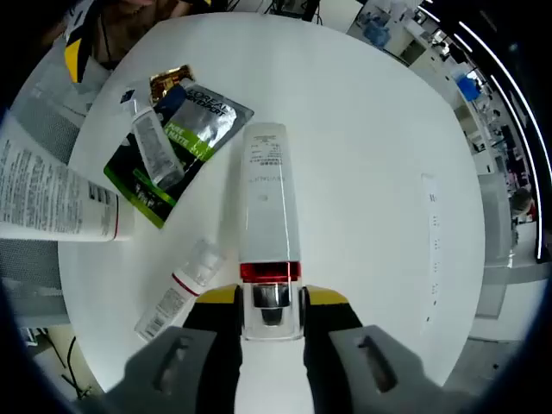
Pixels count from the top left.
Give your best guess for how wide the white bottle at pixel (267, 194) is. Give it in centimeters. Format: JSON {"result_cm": 3.6}
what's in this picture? a gripper is at a white container with a red band and a clear cap, over a round white table with a few other bottles and a shiny pouch on it.
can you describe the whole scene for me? a round white table seen from above holds several toiletry-style containers and packets, mostly on the left side, while the right side is mostly clear. a gripper with black and yellow fingers reaches in from the bottom. around the table there's a cluttered, lab-like room with bright strip lights.
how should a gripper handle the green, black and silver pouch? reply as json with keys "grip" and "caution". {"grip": "pinch it gently by a free edge or corner", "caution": "a small clear bottle is resting on it, so move that off first"}
